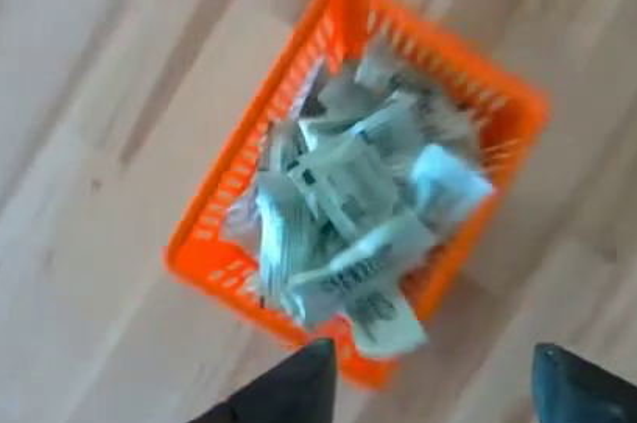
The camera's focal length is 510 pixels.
### From the tips of the fingers, how far forward along the approach axis is the orange bin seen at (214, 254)? In centimetres, please. Number only.
12.0

### The orange bin, left or right of the fingertips, and how much? In centimetres, please. Number only. Count right as positive.
-9.3

